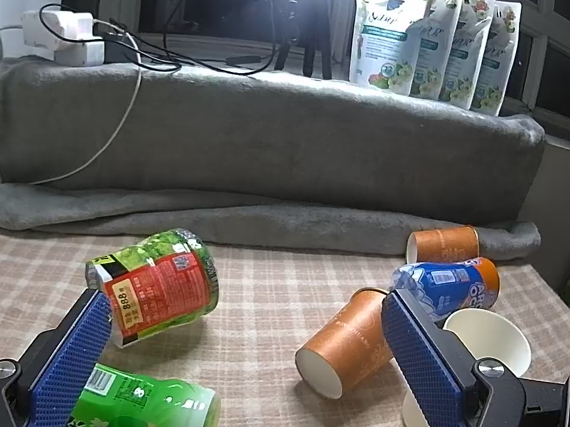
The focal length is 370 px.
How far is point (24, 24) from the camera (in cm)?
43.2
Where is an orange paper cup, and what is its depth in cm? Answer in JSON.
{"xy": [348, 348], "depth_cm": 25.3}
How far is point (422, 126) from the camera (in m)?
0.446
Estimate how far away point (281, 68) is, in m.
0.529
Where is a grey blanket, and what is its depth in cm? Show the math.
Location: (288, 161)
Endpoints: (255, 245), (267, 73)
Size in the image = √((267 − 255)² + (245 − 73)²) = 172 px
Real size ≈ 21.3 cm
Depth = focal length × real size ÷ size in the image = 370 × 21.3 ÷ 172 = 45.8 cm
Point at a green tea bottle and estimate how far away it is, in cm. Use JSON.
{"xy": [158, 423], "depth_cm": 17.1}
